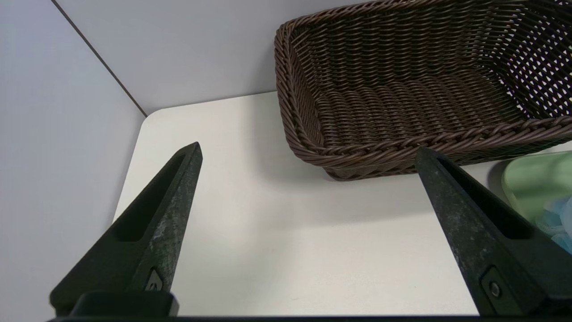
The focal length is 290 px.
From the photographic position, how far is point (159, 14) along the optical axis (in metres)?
0.325

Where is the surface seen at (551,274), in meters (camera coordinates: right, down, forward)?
(0.060, 0.026, 0.064)

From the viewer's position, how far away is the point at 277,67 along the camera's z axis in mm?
288

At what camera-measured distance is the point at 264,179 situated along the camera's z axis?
1.121 feet

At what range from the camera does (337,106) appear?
0.368m

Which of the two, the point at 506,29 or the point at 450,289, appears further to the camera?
the point at 506,29

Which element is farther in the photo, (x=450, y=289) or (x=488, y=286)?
(x=450, y=289)

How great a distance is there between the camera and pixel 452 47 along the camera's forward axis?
1.160ft

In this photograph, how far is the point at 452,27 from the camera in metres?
0.333

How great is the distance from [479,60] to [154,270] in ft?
1.425

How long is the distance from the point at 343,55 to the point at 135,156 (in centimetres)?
30.9

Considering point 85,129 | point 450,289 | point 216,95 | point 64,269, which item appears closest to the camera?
point 450,289

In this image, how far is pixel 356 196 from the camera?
0.311 m

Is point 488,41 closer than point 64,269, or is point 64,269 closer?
point 64,269

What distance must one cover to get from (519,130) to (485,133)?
0.025 m

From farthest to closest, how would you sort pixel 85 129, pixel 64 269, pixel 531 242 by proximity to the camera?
pixel 85 129 → pixel 64 269 → pixel 531 242

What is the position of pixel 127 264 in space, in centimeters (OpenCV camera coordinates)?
(-3.6, 2.4, 6.6)

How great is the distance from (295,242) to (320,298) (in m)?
0.056

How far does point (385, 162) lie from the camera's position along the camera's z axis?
0.218 meters

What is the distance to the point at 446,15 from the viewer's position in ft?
1.058

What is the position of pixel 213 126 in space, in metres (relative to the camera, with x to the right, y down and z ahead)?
(-0.097, -0.046, 0.404)

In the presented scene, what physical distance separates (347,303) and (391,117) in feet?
0.703

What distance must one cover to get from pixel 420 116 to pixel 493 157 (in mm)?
86
